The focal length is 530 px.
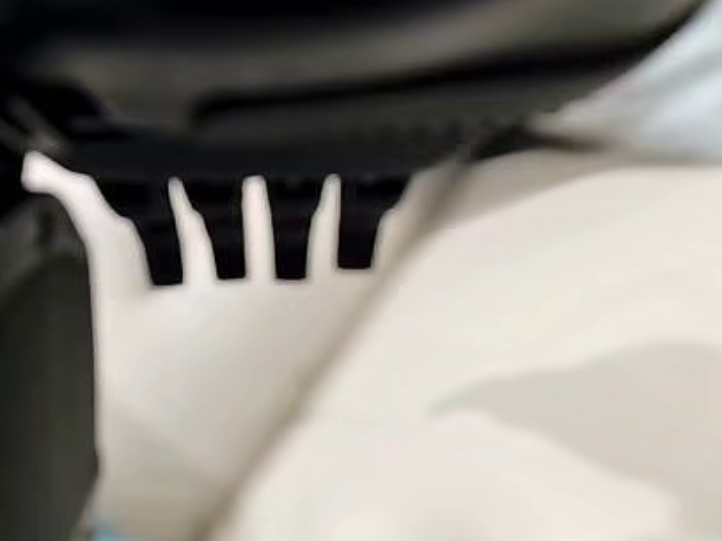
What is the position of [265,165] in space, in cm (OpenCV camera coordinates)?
(-1.4, -1.5, 7.7)

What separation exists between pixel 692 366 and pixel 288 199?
27.1cm

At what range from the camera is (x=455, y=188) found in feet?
1.726

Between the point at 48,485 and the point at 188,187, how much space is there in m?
0.058

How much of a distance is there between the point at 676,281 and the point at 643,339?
0.044 meters

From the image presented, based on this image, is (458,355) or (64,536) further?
(458,355)

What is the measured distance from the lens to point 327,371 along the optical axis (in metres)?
0.431

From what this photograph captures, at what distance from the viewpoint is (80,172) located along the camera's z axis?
2.86 inches

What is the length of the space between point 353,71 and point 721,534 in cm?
26.7

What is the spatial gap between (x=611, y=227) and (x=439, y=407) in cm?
17.4

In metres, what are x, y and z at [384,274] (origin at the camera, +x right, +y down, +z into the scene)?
(0.019, 0.003, 0.472)

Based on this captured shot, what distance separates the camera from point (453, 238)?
1.660 feet

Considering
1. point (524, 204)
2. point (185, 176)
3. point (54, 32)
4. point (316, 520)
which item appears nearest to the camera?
point (54, 32)

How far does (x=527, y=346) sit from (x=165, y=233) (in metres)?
0.309

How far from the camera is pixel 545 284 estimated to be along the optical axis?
402 millimetres

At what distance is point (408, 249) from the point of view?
48.8 centimetres

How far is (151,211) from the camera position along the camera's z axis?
0.102 m

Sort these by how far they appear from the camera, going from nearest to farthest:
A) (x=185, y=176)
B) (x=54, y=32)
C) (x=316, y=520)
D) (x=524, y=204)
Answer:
1. (x=54, y=32)
2. (x=185, y=176)
3. (x=316, y=520)
4. (x=524, y=204)

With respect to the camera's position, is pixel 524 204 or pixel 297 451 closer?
pixel 297 451

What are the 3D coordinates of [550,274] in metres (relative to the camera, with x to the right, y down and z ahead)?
(0.134, 0.003, 0.407)

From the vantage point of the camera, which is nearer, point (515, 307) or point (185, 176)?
point (185, 176)

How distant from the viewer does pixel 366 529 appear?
0.349 m

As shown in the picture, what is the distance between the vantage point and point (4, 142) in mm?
62
